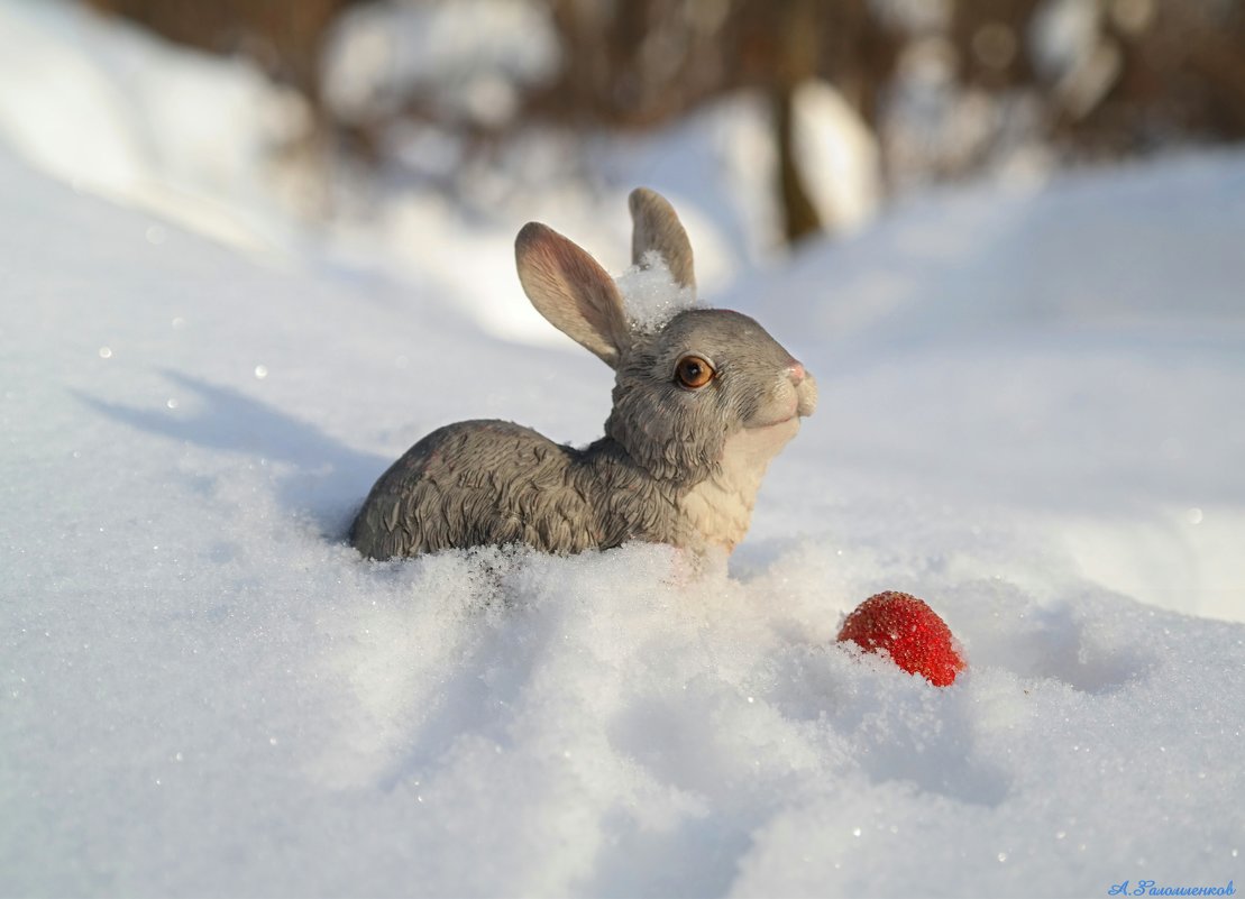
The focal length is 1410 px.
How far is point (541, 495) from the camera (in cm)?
39.6
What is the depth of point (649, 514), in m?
0.40
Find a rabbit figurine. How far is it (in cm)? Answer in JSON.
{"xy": [646, 446], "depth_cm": 39.7}
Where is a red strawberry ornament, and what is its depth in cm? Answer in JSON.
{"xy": [905, 635], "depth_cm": 39.2}
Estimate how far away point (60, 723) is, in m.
0.35
